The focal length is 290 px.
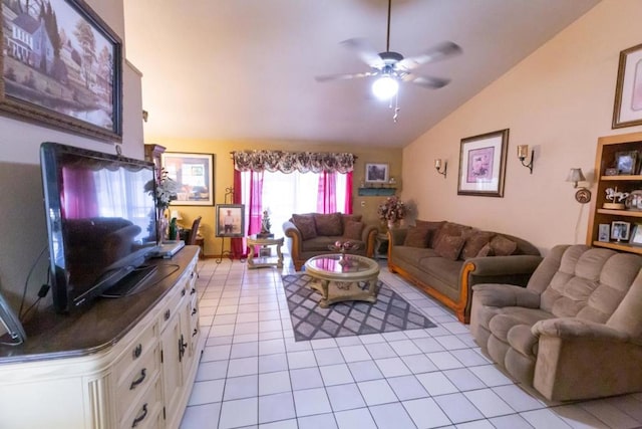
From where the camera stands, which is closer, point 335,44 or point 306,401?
point 306,401

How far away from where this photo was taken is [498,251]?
3.33m

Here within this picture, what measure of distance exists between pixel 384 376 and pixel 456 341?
0.97 meters

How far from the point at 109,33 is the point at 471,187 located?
14.4 feet

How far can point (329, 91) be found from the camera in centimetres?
397

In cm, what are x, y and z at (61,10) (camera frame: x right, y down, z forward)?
(-123, -96, 138)

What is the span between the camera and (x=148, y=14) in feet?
8.36

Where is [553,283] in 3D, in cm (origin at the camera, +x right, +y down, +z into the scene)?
(203, 61, 255)

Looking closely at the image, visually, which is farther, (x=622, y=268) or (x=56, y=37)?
(x=622, y=268)

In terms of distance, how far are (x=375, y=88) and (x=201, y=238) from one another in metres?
4.23

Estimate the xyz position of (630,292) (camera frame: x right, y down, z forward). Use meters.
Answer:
(2.08, 0.53, 1.96)

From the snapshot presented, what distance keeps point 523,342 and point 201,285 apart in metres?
3.75

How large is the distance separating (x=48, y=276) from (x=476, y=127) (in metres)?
4.77

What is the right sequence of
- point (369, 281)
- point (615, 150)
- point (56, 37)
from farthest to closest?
point (369, 281)
point (615, 150)
point (56, 37)

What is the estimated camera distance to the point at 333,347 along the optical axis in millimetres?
2654

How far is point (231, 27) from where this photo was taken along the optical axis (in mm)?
2764

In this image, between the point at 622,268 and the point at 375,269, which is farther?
the point at 375,269

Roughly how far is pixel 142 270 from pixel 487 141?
4269 mm

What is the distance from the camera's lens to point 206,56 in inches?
124

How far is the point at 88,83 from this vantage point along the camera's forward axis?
5.21 ft

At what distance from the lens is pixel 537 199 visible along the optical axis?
3312 millimetres

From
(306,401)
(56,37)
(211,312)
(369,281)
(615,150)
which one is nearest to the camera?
(56,37)

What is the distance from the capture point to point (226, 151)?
5461 millimetres
